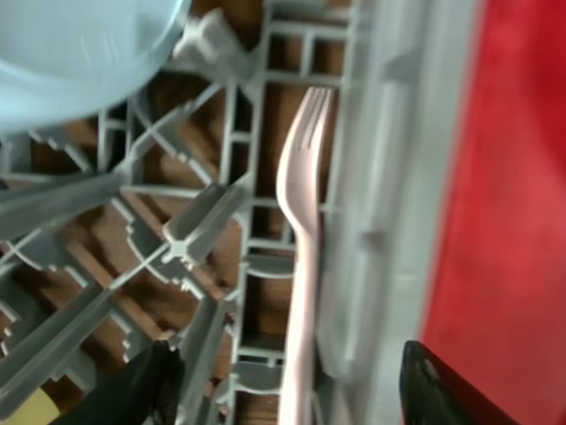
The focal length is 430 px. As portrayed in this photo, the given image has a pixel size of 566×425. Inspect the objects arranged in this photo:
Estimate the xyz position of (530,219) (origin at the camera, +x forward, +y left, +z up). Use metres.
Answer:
(0.202, -0.118, -0.003)

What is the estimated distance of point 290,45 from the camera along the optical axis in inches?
7.05

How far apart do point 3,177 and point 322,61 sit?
14.4 cm

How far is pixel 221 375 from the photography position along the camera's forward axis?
0.689 ft

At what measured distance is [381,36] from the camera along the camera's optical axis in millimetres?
130

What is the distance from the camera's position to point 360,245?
139 millimetres

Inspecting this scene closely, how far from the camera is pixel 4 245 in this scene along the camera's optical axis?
7.87 inches

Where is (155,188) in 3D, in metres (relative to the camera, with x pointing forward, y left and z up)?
(0.187, 0.055, 0.010)

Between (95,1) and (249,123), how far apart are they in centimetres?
8.9

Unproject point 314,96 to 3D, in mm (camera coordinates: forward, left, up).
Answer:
(177, -13, 47)

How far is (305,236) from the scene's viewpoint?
0.582 feet

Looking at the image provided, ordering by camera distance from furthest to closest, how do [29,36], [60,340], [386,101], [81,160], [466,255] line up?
1. [466,255]
2. [81,160]
3. [60,340]
4. [386,101]
5. [29,36]

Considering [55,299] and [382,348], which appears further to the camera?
[55,299]

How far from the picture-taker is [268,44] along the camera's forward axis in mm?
178

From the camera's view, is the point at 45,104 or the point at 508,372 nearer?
the point at 45,104

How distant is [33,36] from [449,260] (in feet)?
0.610

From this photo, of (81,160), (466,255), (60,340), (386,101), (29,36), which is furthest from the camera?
(466,255)

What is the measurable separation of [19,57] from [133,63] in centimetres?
2.9

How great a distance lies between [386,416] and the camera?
0.371 ft

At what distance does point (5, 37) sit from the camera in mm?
88

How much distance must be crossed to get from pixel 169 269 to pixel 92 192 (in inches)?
1.72

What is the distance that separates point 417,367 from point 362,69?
11.1cm

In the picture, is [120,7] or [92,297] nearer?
[120,7]
